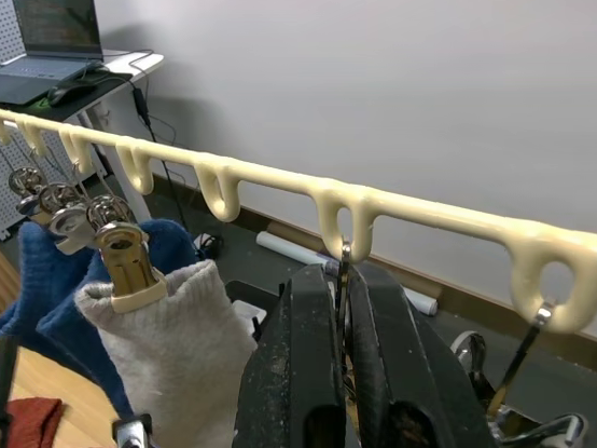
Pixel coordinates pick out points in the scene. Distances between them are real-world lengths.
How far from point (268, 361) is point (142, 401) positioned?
0.562ft

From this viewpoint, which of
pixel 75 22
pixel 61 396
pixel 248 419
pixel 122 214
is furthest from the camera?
pixel 75 22

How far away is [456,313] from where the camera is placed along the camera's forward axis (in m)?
1.10

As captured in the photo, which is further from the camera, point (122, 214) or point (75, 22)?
point (75, 22)

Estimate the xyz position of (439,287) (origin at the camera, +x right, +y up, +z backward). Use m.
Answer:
(0.365, -0.165, -1.084)

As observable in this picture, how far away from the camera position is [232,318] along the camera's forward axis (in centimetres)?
22.7

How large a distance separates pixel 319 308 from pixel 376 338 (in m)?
0.01

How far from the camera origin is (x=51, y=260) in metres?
0.22

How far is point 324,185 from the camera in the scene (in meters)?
0.09

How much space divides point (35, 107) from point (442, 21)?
2.807 ft

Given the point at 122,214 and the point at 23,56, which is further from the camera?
the point at 23,56

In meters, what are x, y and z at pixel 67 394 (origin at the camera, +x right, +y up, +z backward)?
(-0.203, -0.150, -0.363)

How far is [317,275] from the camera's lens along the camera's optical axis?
8.5 cm

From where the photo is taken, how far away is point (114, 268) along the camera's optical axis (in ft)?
0.57

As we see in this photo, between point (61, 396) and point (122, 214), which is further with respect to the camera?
point (61, 396)

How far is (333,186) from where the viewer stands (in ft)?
0.31

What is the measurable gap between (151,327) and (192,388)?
0.05 m

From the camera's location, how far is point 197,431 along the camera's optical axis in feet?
0.78

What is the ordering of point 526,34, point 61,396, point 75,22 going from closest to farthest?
point 61,396 → point 526,34 → point 75,22

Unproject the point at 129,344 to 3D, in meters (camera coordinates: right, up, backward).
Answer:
(-0.077, -0.055, -0.191)

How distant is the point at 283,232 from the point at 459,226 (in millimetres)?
1245

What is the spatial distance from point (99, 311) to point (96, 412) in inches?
9.05

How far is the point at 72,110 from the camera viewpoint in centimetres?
88.2
